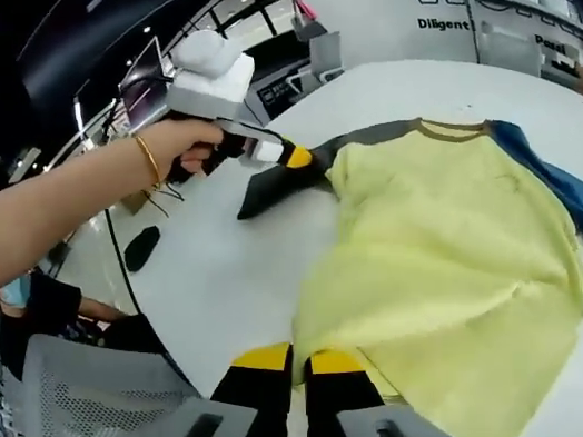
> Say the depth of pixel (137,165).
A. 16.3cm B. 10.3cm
A.
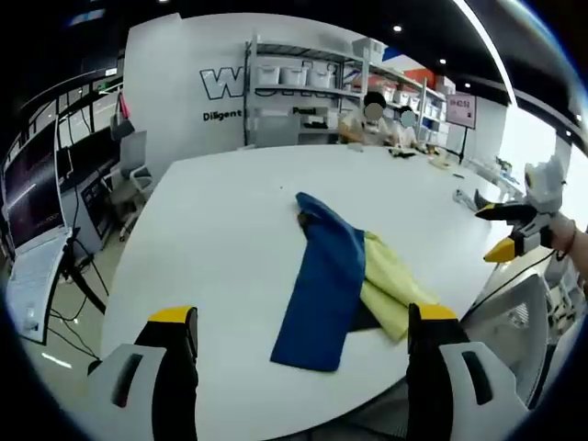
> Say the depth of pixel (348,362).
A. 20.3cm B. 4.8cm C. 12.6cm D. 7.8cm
A.
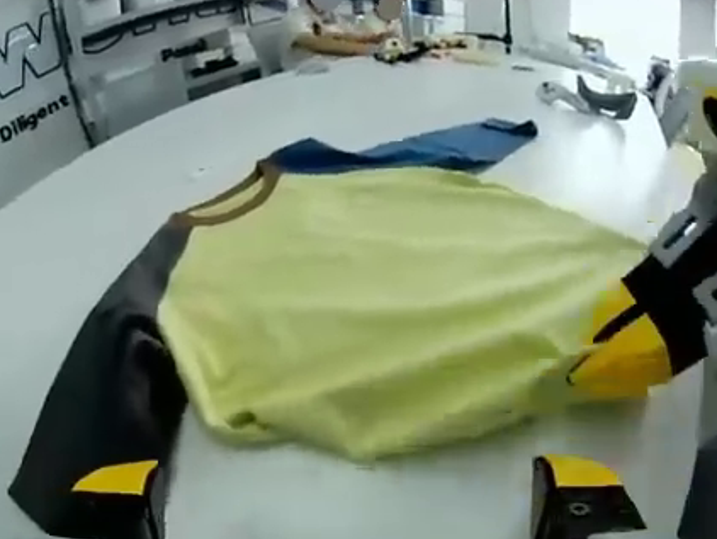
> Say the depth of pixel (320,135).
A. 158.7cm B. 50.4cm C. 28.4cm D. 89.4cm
B.
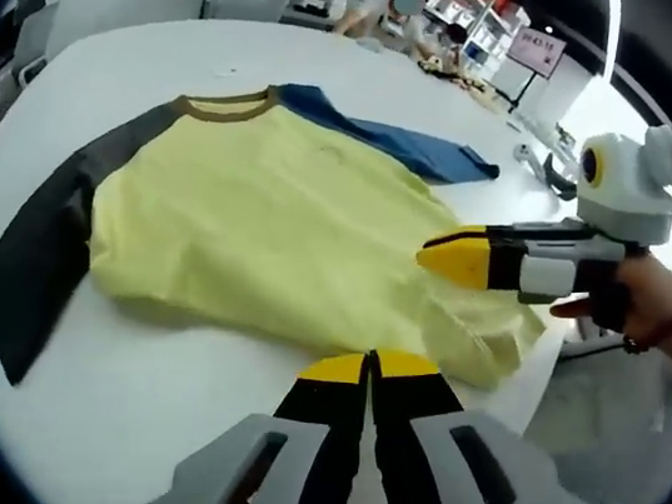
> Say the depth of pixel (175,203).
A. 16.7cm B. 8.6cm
A.
